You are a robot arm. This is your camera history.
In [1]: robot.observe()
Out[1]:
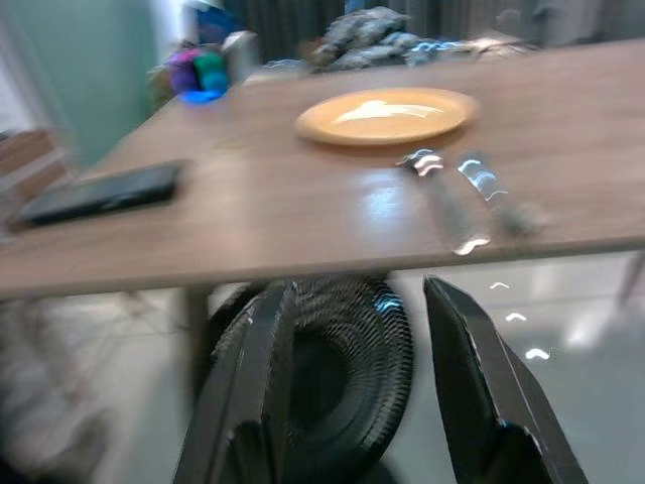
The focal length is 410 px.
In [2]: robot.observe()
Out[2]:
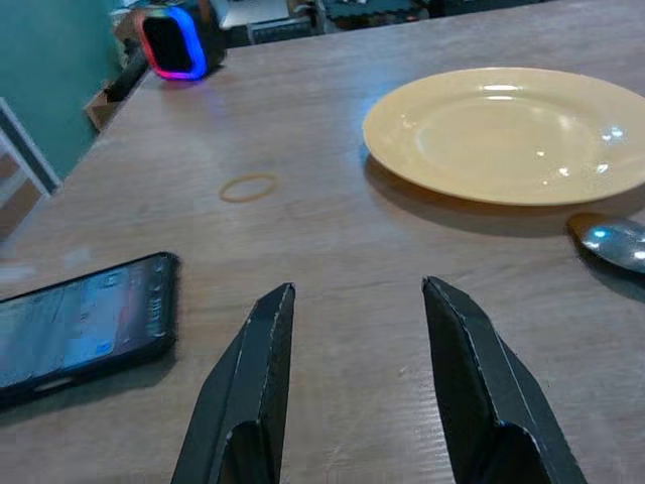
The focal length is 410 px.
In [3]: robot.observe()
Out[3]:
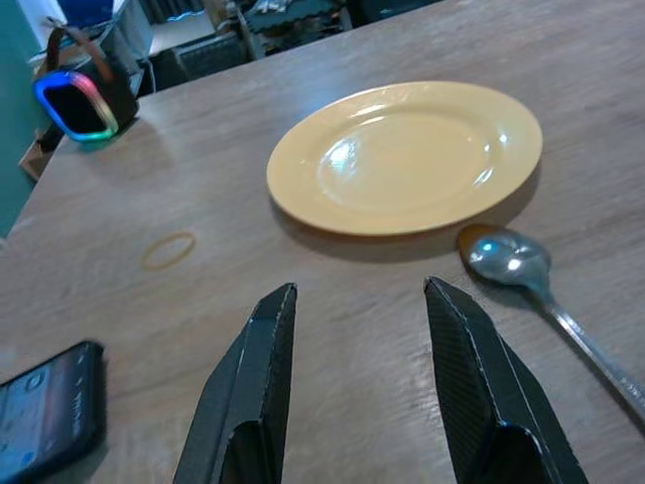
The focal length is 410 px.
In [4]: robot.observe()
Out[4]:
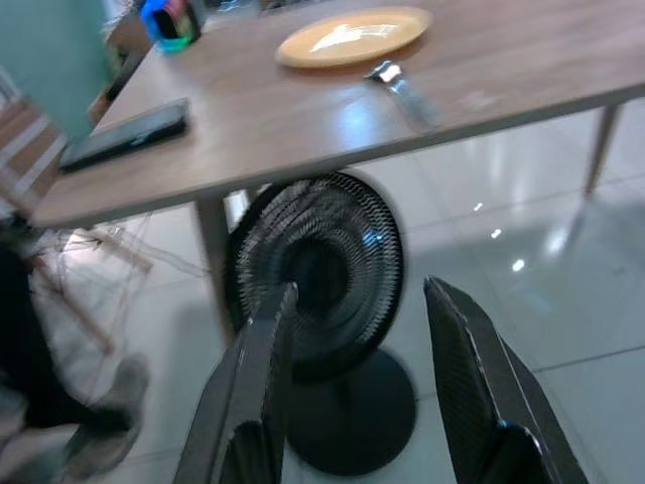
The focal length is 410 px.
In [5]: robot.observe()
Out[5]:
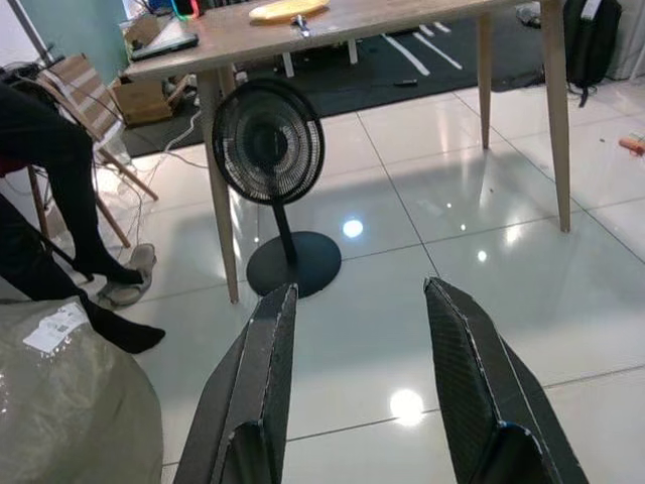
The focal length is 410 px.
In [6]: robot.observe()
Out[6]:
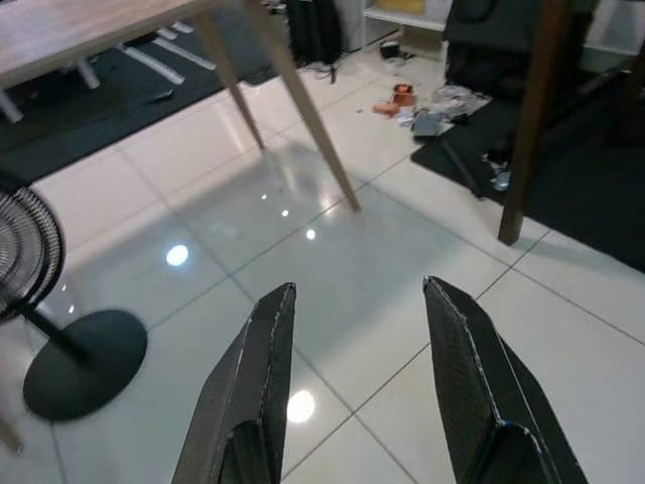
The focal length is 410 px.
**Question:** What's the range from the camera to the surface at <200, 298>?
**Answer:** 117.3 cm

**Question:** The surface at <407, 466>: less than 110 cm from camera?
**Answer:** yep

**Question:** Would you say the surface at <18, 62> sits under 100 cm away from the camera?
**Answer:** yep

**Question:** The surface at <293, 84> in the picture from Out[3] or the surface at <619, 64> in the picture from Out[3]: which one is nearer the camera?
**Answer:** the surface at <619, 64> in the picture from Out[3]

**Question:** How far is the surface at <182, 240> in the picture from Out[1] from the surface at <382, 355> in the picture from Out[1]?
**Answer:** 31.9 cm

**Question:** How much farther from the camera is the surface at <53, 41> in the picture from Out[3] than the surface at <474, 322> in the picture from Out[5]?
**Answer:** 41.7 cm

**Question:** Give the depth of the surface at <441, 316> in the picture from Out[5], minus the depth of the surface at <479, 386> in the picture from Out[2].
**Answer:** 2.5 cm

